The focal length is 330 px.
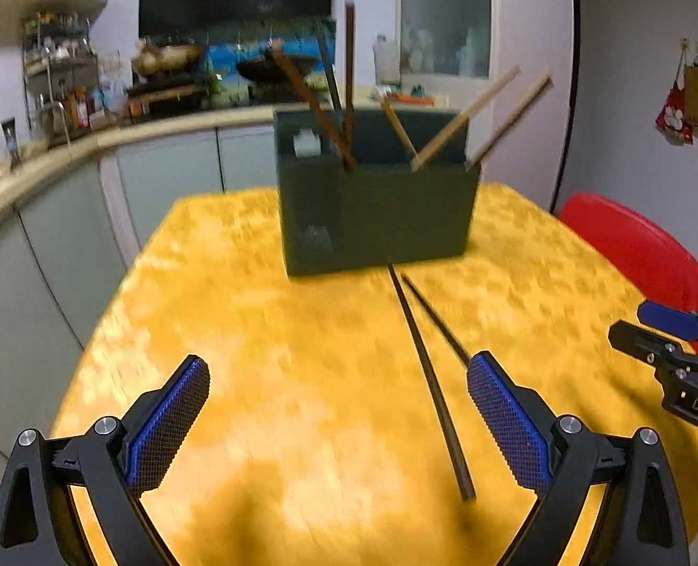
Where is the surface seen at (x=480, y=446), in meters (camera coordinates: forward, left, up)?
(0.183, -0.087, -0.109)

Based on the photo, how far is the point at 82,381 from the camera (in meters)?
0.197

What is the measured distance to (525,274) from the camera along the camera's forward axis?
0.348m

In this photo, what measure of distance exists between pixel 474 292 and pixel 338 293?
140 millimetres

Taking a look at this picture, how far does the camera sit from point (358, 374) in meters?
0.236

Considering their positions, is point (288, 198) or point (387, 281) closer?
point (288, 198)

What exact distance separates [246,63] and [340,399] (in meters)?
1.125

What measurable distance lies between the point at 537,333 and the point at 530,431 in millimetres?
244

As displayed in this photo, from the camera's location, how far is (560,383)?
219 millimetres

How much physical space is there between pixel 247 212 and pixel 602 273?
528mm

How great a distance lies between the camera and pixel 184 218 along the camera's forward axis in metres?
0.451

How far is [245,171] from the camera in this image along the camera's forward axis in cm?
94.7

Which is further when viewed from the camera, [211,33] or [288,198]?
[211,33]

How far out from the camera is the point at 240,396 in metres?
0.212

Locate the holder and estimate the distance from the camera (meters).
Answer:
(376,207), 0.301 meters

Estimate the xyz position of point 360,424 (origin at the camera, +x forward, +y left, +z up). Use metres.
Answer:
(0.201, -0.008, -0.094)

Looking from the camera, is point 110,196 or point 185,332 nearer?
point 185,332

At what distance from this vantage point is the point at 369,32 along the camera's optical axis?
3.861 ft
